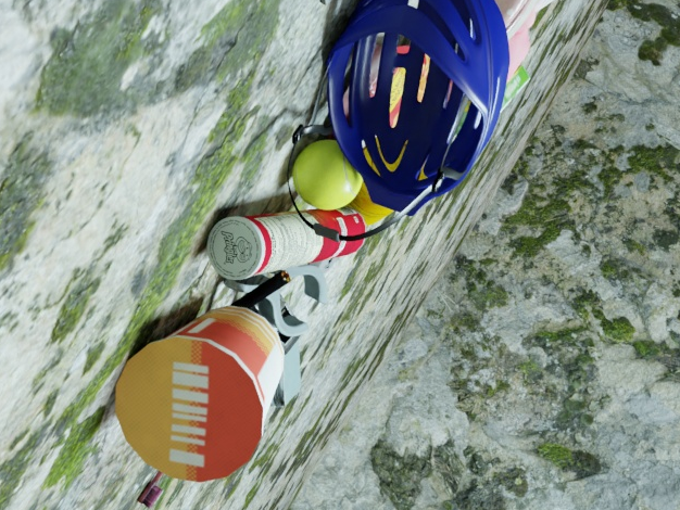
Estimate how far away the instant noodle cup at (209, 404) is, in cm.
85.6
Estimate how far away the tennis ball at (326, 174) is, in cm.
92.4
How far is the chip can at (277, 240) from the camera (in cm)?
90.3
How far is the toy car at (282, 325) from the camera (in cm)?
106.1
